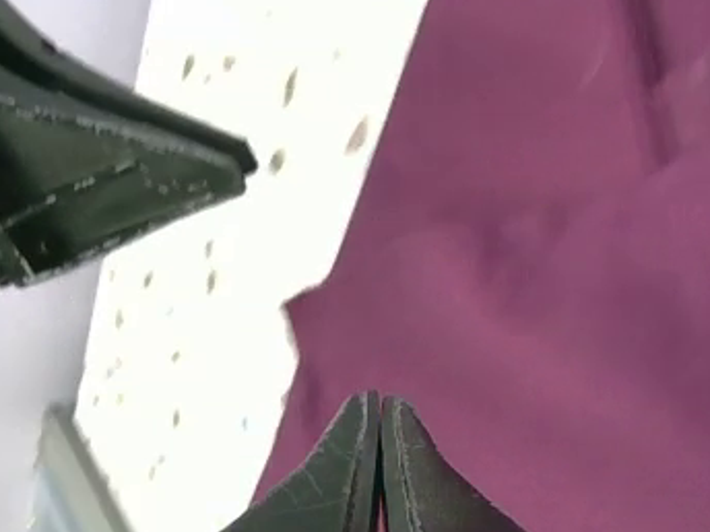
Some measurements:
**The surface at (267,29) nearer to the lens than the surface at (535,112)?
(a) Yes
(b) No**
b

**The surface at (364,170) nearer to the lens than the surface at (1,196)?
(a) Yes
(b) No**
b

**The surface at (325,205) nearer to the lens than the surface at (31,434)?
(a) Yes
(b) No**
a

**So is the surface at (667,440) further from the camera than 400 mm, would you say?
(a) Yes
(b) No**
b

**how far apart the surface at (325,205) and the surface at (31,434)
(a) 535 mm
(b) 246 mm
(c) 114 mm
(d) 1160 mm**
a

